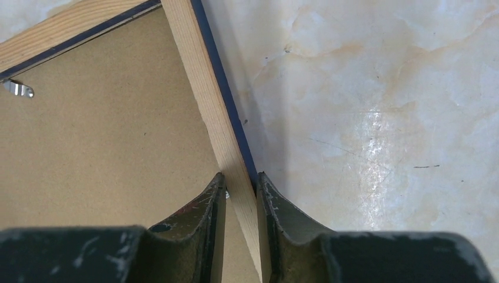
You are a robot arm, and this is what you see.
**Question:** how far to the metal clip from the fingertips
Roughly is fine. Tell me briefly.
**Answer:** Distance from the claw tips to the metal clip is estimated at 17 cm.

